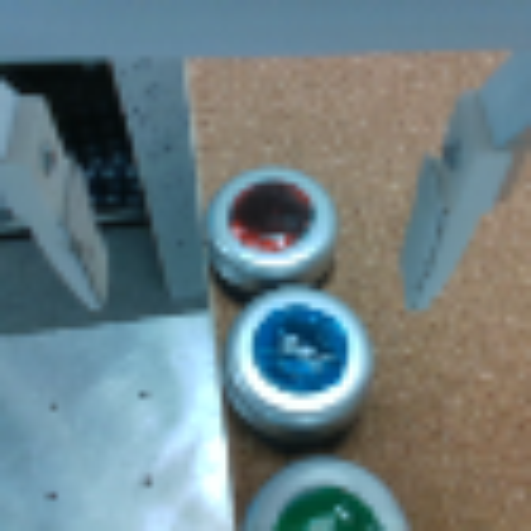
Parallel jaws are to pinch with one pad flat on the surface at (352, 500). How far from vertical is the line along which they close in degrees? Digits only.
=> 25
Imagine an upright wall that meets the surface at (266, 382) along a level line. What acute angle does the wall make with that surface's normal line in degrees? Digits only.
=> 7
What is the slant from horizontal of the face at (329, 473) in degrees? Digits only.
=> 3
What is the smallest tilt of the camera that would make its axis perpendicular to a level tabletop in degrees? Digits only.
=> 31
